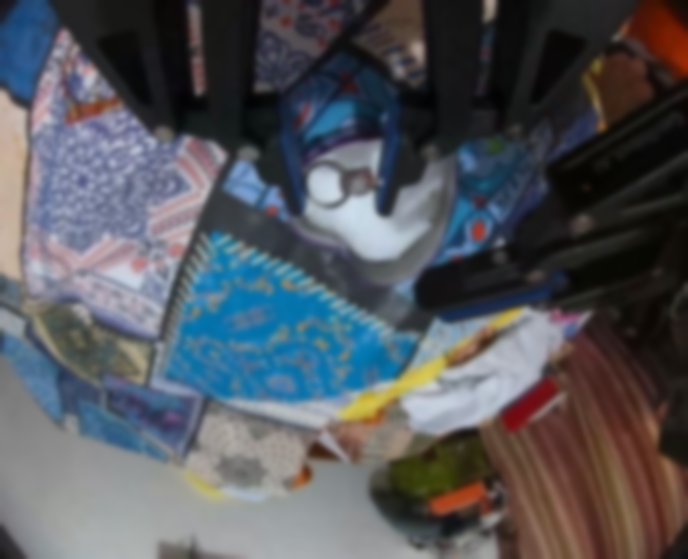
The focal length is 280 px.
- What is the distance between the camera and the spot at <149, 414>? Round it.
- approximately 40 centimeters
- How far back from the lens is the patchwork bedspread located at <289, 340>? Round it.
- approximately 24 centimeters
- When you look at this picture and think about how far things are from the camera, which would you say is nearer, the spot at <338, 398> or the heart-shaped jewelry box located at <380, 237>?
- the heart-shaped jewelry box located at <380, 237>
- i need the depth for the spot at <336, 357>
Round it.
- approximately 25 centimeters
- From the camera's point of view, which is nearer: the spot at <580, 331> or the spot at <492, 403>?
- the spot at <492, 403>
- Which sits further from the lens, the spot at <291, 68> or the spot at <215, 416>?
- the spot at <215, 416>
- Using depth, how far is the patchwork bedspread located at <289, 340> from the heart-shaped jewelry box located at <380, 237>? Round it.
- approximately 13 centimeters
